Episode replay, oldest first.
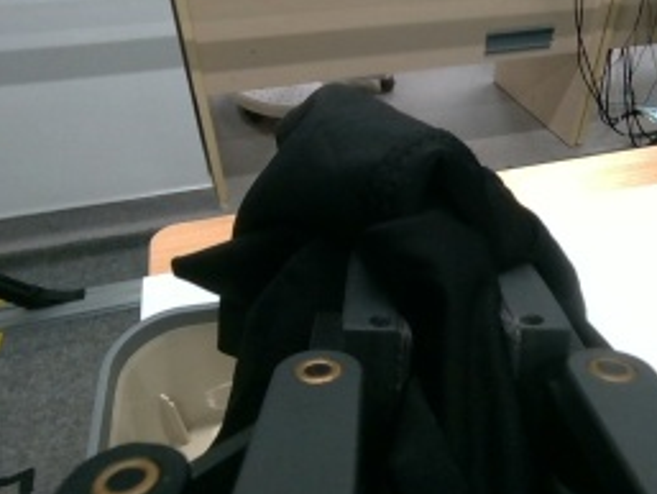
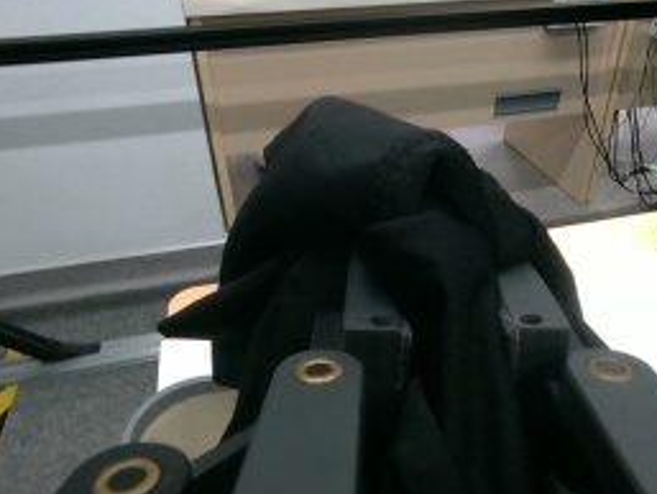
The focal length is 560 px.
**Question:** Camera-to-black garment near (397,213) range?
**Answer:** approx. 97 millimeters

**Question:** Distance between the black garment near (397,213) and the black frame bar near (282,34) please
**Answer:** approx. 1034 millimeters

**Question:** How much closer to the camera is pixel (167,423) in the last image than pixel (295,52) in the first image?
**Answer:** 1102 millimeters

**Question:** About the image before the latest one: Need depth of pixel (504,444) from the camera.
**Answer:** approx. 73 millimeters

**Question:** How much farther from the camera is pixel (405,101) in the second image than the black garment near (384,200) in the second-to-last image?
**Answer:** 1397 millimeters

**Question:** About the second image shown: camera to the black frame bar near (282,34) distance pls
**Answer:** approx. 1049 millimeters

